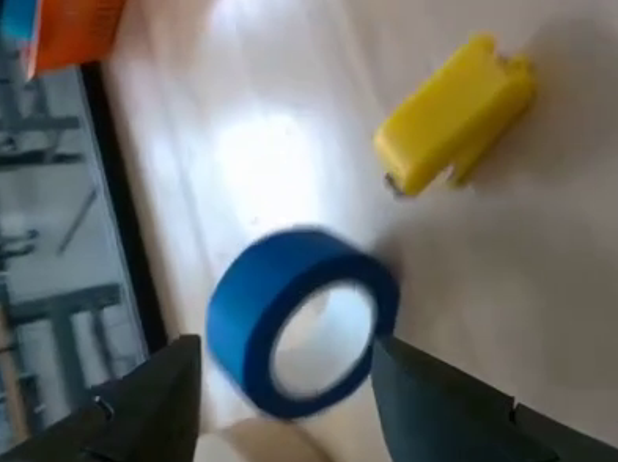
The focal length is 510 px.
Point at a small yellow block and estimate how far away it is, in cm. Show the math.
Pixel: (439, 132)
Endpoints: (420, 88), (486, 149)
Span in pixels = √((486 - 420)² + (149 - 88)²) = 90 px
Real span ≈ 2.3 cm
Depth = focal length · real span / span in pixels = 510 · 2.3 / 90 = 13.0 cm
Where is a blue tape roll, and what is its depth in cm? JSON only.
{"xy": [299, 261], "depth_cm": 14.8}
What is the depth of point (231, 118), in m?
0.248
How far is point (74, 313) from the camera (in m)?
2.946
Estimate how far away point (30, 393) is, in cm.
265.5
